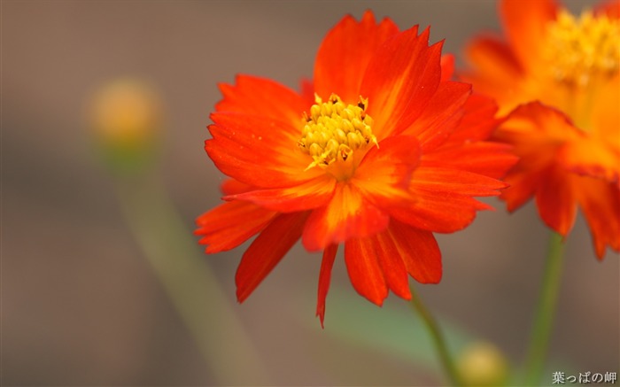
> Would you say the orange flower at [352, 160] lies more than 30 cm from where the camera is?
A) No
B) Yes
A
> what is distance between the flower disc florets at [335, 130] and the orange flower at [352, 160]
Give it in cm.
0.5 cm
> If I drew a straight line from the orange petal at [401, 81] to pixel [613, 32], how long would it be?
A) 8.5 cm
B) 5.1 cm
B
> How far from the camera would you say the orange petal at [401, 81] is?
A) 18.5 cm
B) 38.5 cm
A
